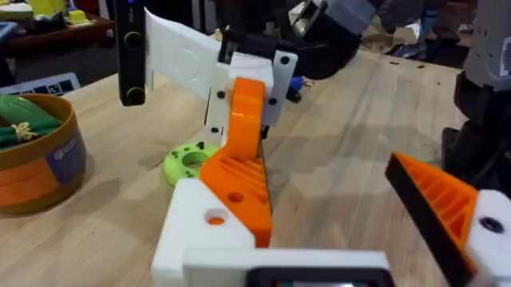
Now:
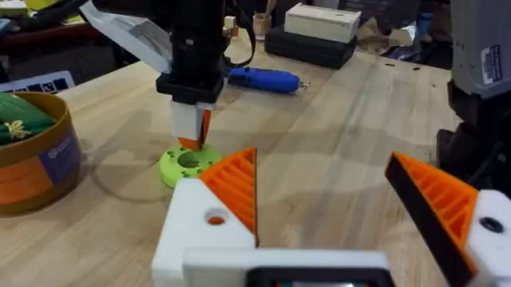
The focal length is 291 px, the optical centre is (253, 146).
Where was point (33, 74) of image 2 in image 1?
[39, 76]
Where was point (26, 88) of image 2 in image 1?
[33, 91]
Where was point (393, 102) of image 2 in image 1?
[397, 101]
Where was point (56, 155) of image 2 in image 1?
[62, 156]
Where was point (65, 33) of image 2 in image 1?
[69, 35]
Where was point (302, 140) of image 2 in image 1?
[305, 140]
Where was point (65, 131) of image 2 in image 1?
[71, 133]
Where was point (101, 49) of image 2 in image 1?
[106, 50]
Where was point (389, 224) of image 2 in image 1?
[393, 223]
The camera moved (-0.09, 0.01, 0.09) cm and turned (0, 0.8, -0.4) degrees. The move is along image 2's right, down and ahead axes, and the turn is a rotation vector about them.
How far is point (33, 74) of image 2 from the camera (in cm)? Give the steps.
In image 1: (39, 76)
Lens distortion: small
With the camera's turn undone = (39, 76) rotated by (0, -0.8, 0.4) degrees = (33, 74)
Disparity in x = 33 - 33 = 0 px, too small to triangulate
Depth by eye: about 265.9 cm
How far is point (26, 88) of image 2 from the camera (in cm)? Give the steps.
In image 1: (33, 91)
Lens distortion: small
With the camera's turn undone = (33, 91) rotated by (0, -0.8, 0.4) degrees = (27, 89)
Disparity in x = 27 - 26 = 1 px, too small to triangulate
Depth by eye: about 128.8 cm
